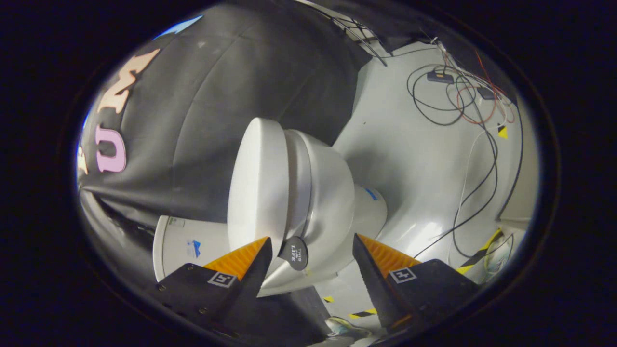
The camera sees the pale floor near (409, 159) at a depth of 42.0 cm.
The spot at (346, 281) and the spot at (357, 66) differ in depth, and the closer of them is the spot at (346, 281).
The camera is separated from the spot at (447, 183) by 29.5 cm.
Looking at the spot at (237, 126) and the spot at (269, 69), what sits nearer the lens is the spot at (269, 69).
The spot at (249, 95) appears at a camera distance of 47.5 cm.
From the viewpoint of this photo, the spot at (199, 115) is 43.7 cm away.
